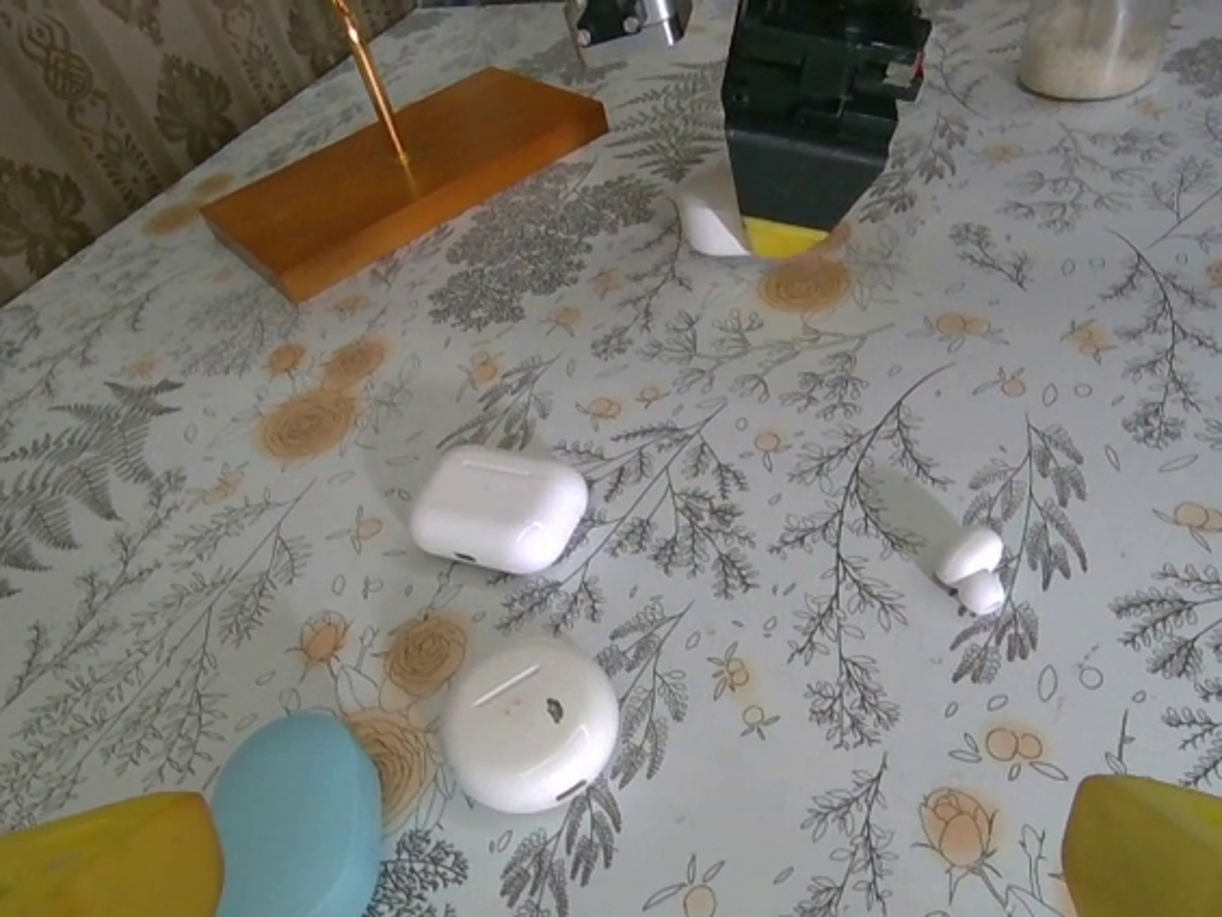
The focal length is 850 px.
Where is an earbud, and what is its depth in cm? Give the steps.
Location: (970, 563)
Opposite edges: (953, 543), (1005, 595)
Span in pixels = √((1005 - 953)² + (595 - 543)²) = 74 px
True span ≈ 2.0 cm
Distance from the camera = focal length × true span / span in pixels = 850 × 2.0 / 74 = 23.0 cm
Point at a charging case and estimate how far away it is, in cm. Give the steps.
Location: (533, 719)
Opposite edges: (452, 766), (610, 687)
Span in pixels = √((610 - 452)² + (766 - 687)²) = 177 px
True span ≈ 4.6 cm
Distance from the camera = focal length × true span / span in pixels = 850 × 4.6 / 177 = 22.1 cm
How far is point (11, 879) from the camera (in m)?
0.07
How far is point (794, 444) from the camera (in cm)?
30.0
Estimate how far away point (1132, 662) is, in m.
0.22
